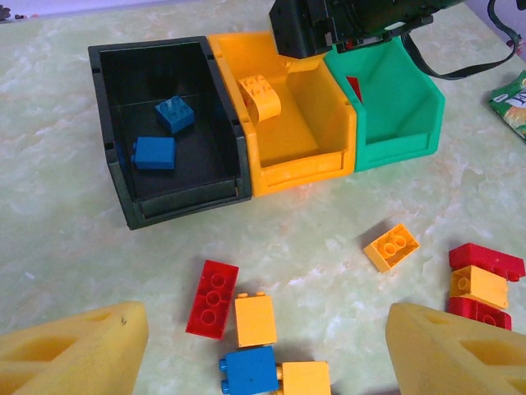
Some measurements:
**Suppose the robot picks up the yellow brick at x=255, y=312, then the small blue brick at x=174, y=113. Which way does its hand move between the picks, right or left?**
left

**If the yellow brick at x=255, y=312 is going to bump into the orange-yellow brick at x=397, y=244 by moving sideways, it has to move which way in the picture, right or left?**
right

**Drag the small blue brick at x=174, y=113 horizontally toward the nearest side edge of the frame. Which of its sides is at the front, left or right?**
left

